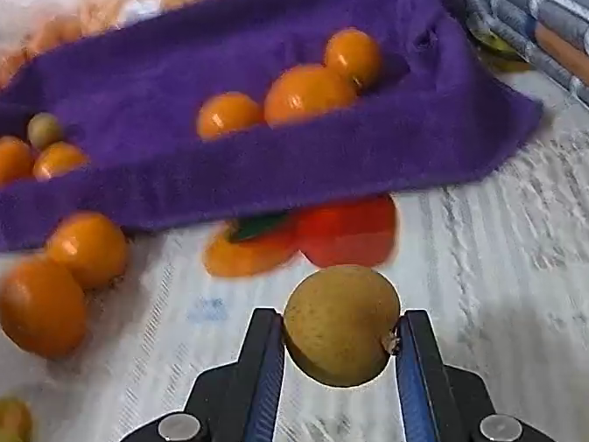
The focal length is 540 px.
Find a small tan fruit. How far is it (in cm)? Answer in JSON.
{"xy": [340, 314], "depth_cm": 11.2}
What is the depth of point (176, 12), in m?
0.394
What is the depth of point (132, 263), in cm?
23.3
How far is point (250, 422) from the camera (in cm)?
8.2
